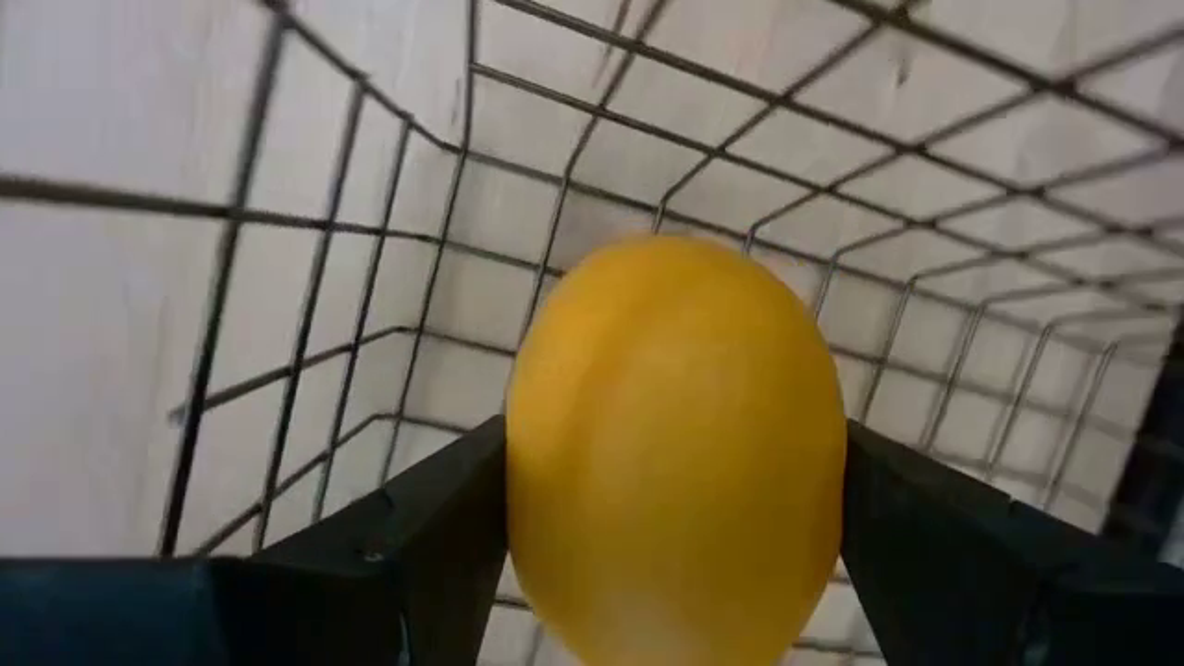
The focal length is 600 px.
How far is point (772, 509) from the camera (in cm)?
8.4
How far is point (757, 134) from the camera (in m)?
0.180
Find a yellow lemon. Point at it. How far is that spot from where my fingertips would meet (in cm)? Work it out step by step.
Where the fingertips would meet: pixel (653, 444), depth ≈ 11.0 cm
Yellow lemon: pixel (676, 428), depth ≈ 8.2 cm
Forward = object depth − fingertip depth = 8.2 − 11.0 = -2.8 cm
Right of the fingertips ≈ 0.1 cm
Down from the fingertips ≈ -0.7 cm
Distance = √(forward² + right² + down²) = √((-2.8)² + 0.1² + (-0.7)²) = 2.9 cm
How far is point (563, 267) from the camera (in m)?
0.175
